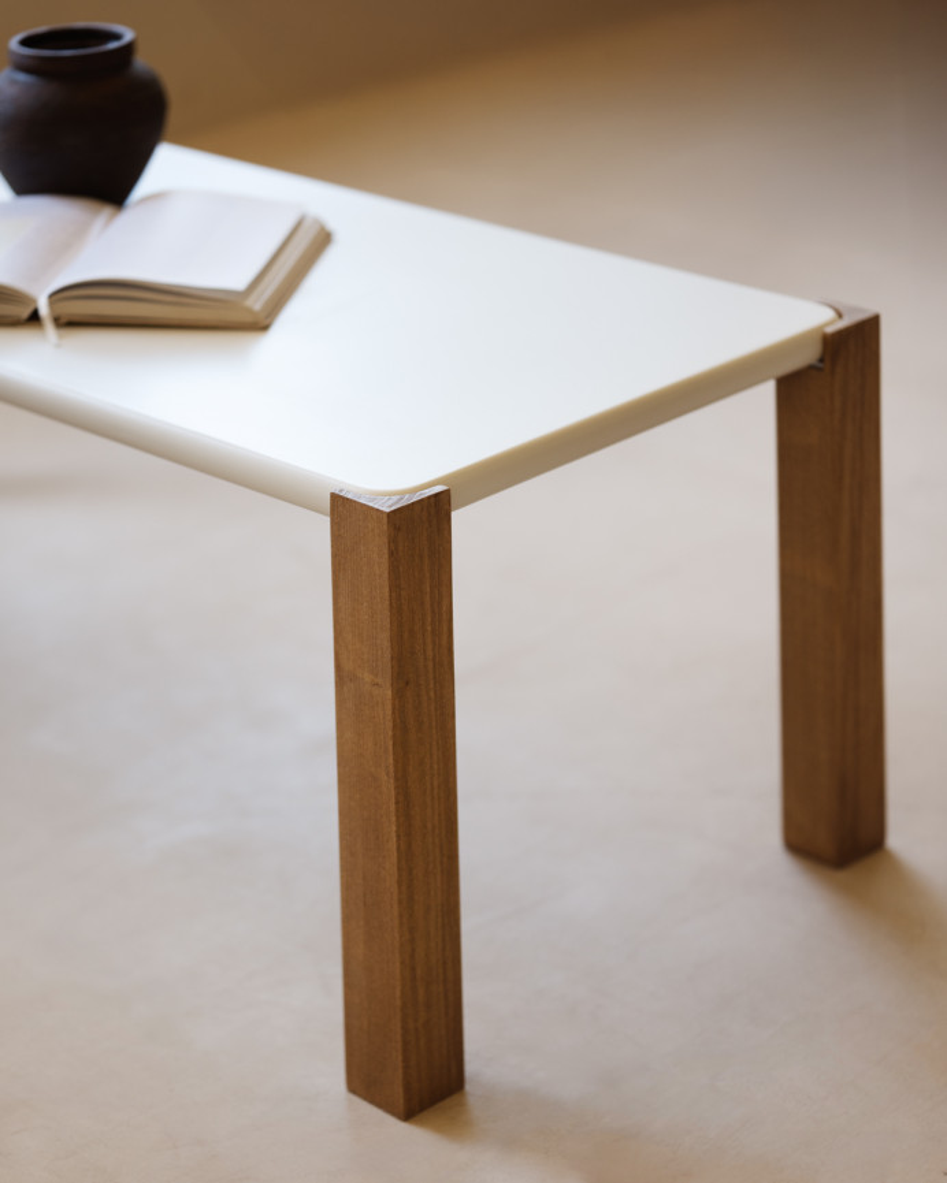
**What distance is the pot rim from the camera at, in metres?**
roughly 2.08m

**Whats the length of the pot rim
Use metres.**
roughly 0.10m

